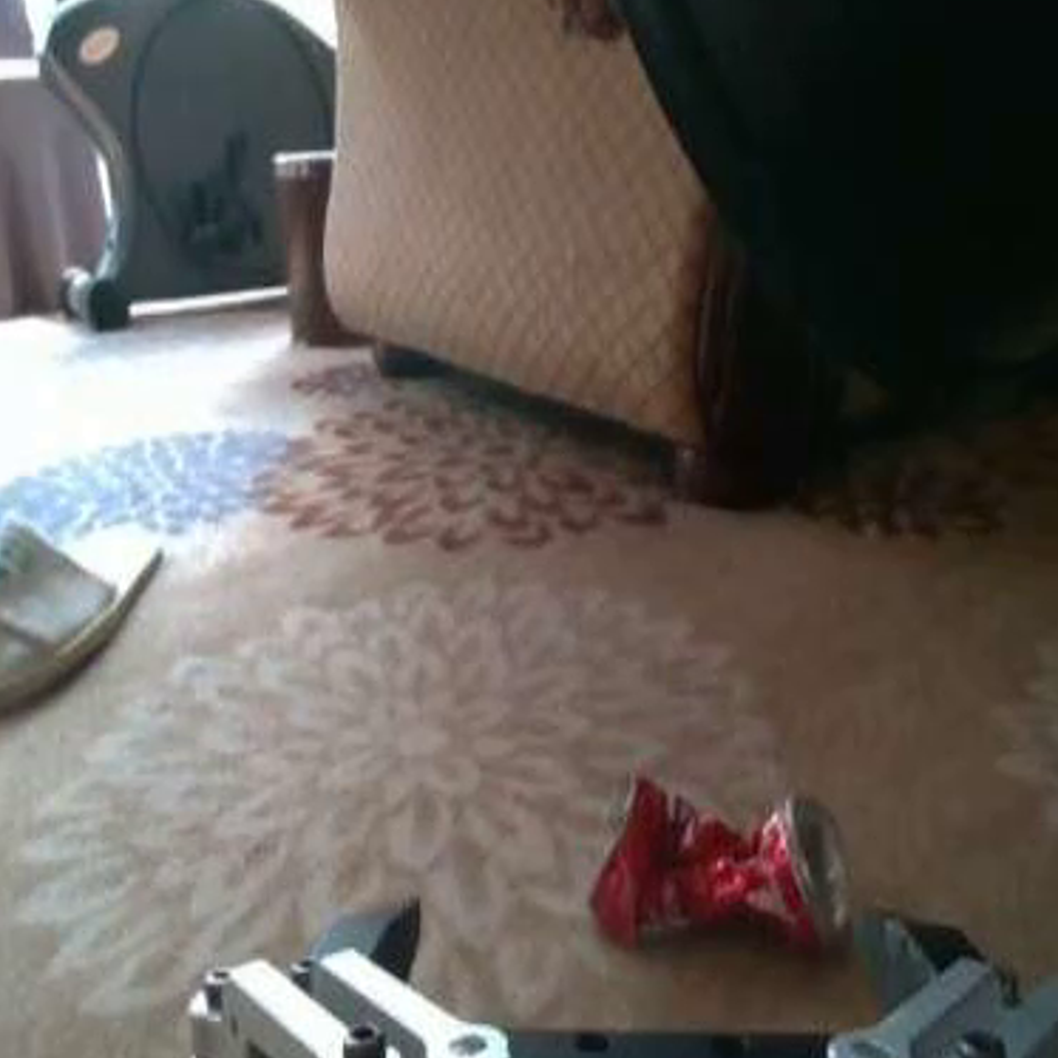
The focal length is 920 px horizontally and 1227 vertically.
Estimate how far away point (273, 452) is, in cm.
110.7
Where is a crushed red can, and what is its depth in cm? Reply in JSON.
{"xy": [679, 869], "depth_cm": 42.2}
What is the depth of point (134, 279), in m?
2.059
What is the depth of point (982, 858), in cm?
46.1
